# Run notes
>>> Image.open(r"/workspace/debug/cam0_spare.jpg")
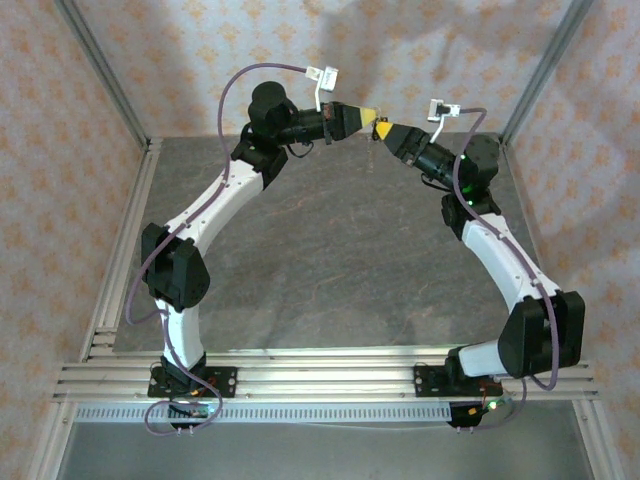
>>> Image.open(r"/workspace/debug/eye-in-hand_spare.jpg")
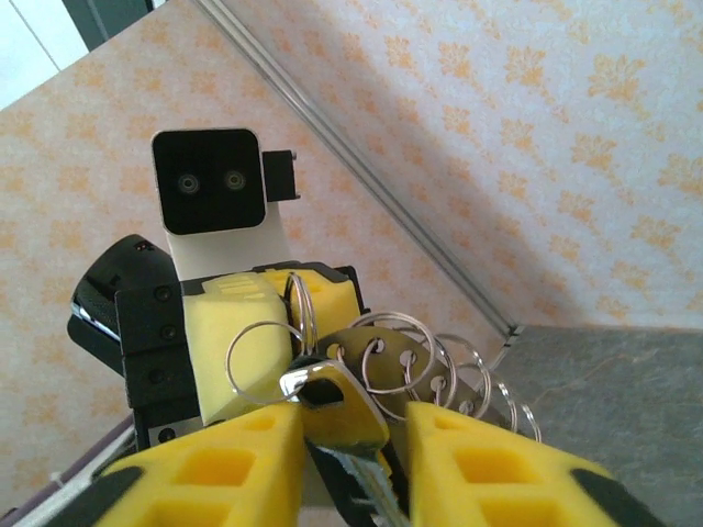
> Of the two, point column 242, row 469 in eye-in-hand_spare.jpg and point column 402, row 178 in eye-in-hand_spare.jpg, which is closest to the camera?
Point column 242, row 469 in eye-in-hand_spare.jpg.
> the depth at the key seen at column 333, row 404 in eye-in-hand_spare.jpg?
8.9 centimeters.
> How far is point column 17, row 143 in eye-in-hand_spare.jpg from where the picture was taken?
70.4 centimeters.
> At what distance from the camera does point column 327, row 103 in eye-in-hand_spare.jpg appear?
80.7 centimeters.
